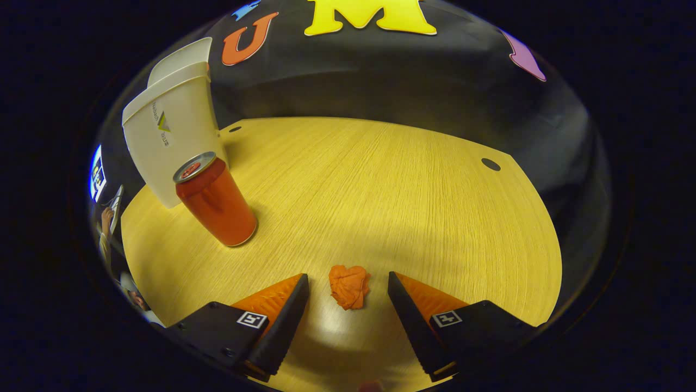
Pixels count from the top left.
Pick the nearer of the light wood-grain desktop located at (380, 185) and the point at (478, 148).
the light wood-grain desktop located at (380, 185)

How long would a straight line from the light wood-grain desktop located at (380, 185) to the point at (331, 121) be? Use cm.
~35.1 centimetres

Where along the depth axis is the point at (263, 247), counting from the camera? Use cm.
~18.3 centimetres

So how far away from us is the point at (216, 271) in this picture? Use cm.
~15.0 centimetres

the point at (206, 179) or the point at (381, 261) nearer to camera
the point at (206, 179)

How far away does the point at (451, 177) sit from the point where this was shot? Use cm.
~27.8 centimetres

Depth of the point at (331, 121) from the viewer? Use cm.
~48.3 centimetres

